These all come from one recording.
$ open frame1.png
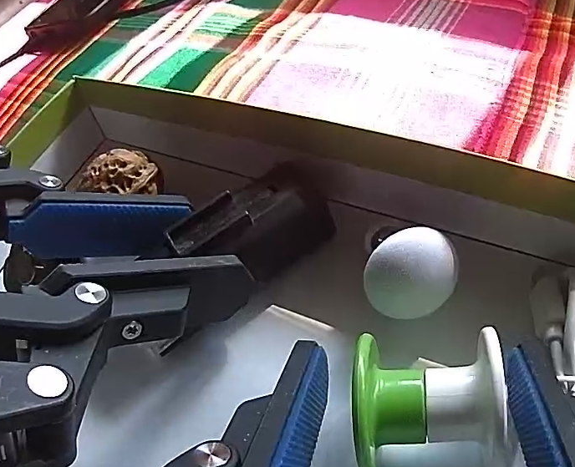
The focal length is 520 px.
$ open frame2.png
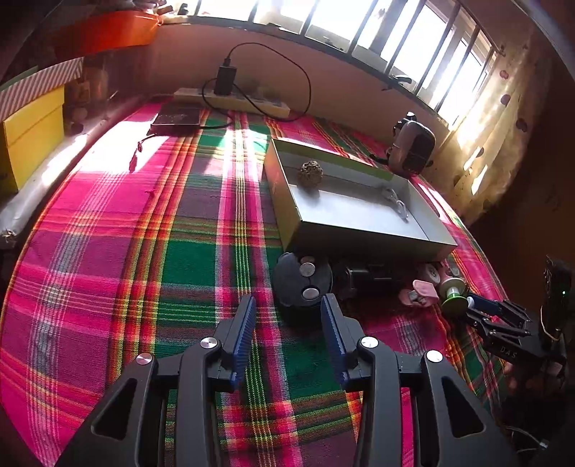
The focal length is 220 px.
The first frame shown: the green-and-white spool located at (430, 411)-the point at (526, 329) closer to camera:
green-and-white spool located at (430, 411)
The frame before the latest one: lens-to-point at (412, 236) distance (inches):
4.9
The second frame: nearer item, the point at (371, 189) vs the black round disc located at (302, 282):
black round disc located at (302, 282)
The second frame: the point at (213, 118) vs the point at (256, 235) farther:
point at (213, 118)
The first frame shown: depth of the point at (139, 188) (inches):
6.5
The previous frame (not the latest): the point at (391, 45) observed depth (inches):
8.6
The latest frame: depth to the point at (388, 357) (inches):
2.6
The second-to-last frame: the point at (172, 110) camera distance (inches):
7.0
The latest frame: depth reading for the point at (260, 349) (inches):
4.8
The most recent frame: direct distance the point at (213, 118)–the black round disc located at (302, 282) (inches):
13.3
